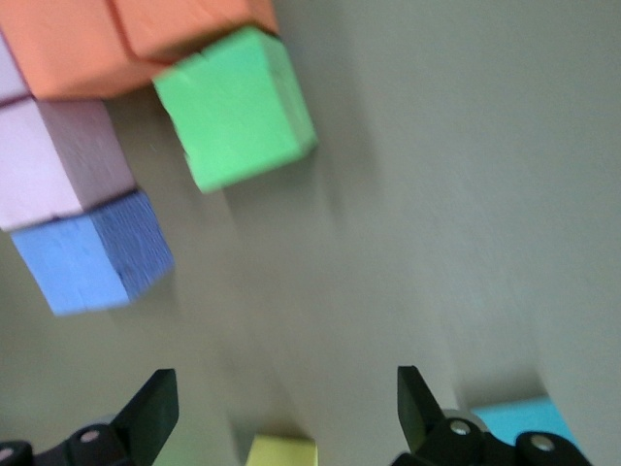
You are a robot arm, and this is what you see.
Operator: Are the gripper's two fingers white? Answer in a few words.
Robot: No, they are black.
Operator: Range to the green block seen at <237, 107> (m)?
Robot: 0.179
Operator: If I'm looking through this camera, how far away is the surface at <192, 109> (m)?
Robot: 0.182
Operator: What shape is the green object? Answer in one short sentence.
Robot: The green object is a cube.
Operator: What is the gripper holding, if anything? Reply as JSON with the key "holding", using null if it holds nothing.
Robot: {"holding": null}
Operator: How long would a straight line from the surface at <386, 392> to the green block seen at <237, 107> be (m)?
Robot: 0.249
Operator: dist the surface at <560, 448> to the surface at <197, 364> (m)?
Robot: 0.289
